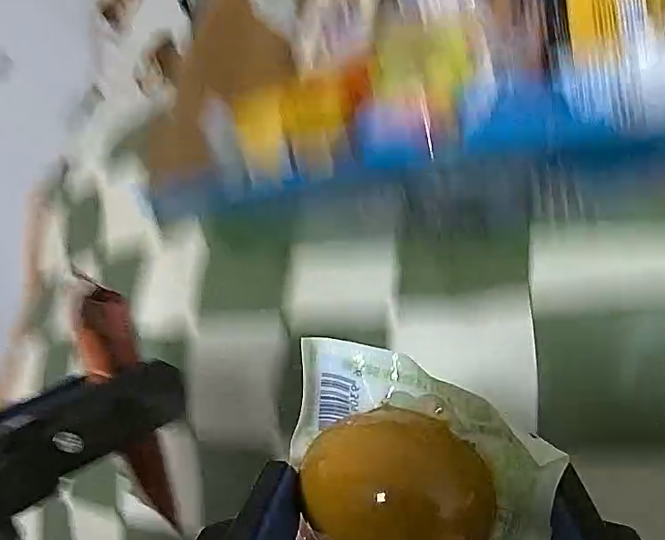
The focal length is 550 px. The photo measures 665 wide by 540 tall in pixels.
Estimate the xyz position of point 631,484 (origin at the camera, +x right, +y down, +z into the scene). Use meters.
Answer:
(0.130, 0.093, 0.202)

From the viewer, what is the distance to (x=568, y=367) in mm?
237

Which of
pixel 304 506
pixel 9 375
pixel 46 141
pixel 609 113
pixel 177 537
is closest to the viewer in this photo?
pixel 304 506

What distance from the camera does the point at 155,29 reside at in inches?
55.16

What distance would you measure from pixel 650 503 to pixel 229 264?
1.029 ft

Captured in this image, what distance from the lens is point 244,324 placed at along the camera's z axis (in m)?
0.374

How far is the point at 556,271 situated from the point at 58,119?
1.513 meters

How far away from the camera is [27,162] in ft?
4.189

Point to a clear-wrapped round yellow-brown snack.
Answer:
[399,495]

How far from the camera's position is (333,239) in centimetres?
34.7

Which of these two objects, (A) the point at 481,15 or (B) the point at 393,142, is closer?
(B) the point at 393,142

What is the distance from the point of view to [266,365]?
1.159 feet

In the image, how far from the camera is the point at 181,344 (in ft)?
1.337

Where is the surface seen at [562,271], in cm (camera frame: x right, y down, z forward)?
(11.1, -0.1, 25.1)

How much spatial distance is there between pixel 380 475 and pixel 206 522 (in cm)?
30.3

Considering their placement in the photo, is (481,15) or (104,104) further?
(104,104)

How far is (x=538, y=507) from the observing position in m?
0.099

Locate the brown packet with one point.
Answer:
(109, 343)

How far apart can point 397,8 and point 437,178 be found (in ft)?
0.523
